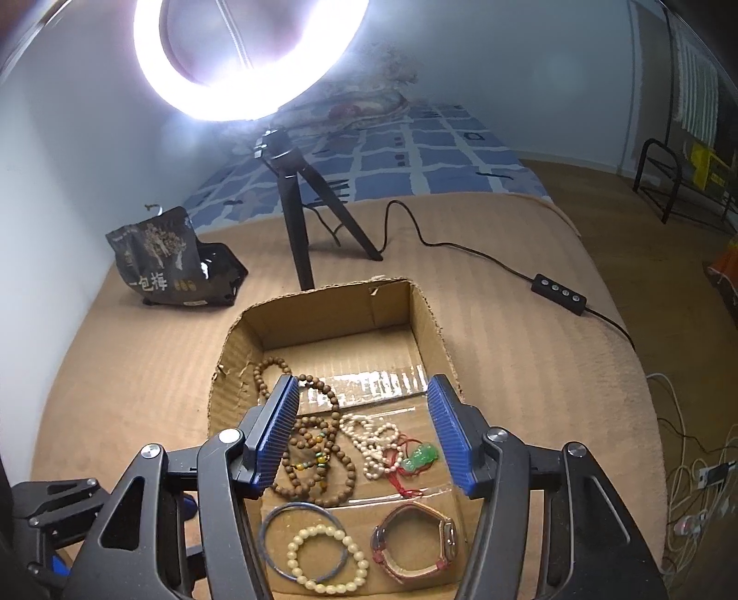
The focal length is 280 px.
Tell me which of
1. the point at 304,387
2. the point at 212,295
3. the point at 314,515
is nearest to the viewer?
the point at 314,515

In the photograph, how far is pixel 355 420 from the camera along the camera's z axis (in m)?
0.22

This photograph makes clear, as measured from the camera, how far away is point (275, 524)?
6.42 inches

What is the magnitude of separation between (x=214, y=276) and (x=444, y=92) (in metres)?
1.37

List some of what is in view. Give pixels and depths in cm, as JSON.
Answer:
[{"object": "black tripod", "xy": [295, 221], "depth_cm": 26.9}, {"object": "brown beads", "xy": [318, 462], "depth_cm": 18.8}, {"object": "watch", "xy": [415, 545], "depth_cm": 14.2}]

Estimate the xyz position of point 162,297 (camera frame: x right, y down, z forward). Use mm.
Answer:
(-304, -15, 353)

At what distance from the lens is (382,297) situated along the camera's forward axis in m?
0.25

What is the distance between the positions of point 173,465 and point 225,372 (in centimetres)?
15.7

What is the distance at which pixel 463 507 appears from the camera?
5.84 inches

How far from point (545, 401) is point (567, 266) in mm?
194

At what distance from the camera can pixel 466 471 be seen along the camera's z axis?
0.07 metres

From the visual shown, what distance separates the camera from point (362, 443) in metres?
0.20

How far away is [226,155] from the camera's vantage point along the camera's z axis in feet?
2.99

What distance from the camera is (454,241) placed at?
35.2 cm

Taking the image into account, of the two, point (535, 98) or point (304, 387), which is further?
point (535, 98)

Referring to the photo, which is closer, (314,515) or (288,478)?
(314,515)

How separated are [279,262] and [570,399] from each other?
0.38 metres

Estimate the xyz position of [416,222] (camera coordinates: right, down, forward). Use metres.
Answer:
(0.077, -0.122, 0.392)
